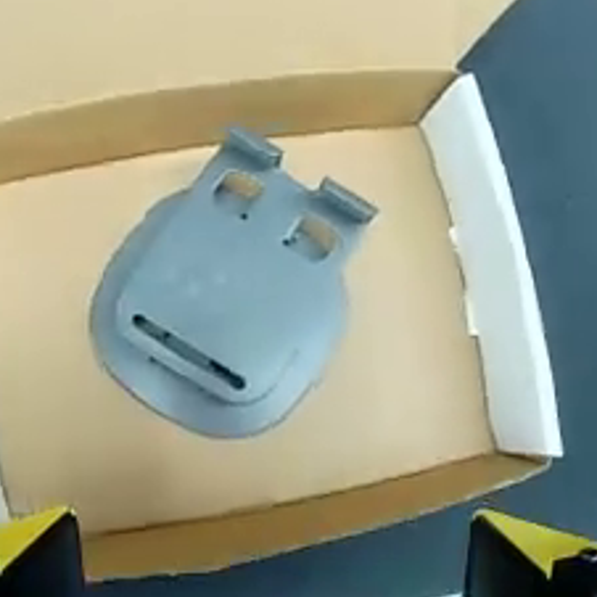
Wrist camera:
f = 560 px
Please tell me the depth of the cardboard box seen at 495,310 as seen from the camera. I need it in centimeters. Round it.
Depth: 19 centimeters.

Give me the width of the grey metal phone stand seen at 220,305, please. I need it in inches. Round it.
That'd be about 3 inches.

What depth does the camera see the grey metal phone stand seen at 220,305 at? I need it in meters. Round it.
0.18 meters.

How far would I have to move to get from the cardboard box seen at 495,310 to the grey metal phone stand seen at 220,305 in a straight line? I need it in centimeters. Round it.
9 centimeters

